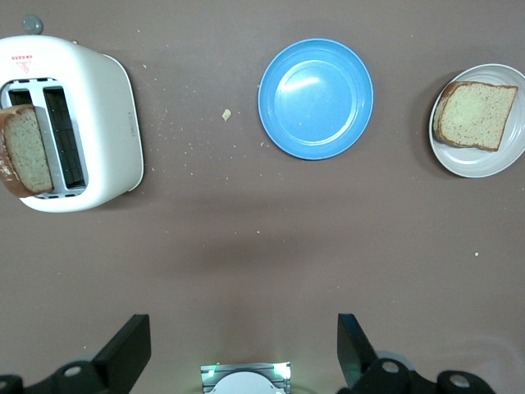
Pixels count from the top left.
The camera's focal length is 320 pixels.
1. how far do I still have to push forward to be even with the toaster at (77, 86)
Looks like 24.4 cm.
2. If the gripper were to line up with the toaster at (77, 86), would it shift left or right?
Looks like left.
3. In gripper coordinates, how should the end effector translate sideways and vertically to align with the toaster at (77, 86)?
You'd move 22.3 cm left and 18.3 cm up.
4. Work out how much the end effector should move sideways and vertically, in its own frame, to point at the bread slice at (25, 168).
Shift 27.1 cm left and 8.1 cm up.
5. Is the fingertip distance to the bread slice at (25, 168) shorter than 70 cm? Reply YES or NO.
YES.
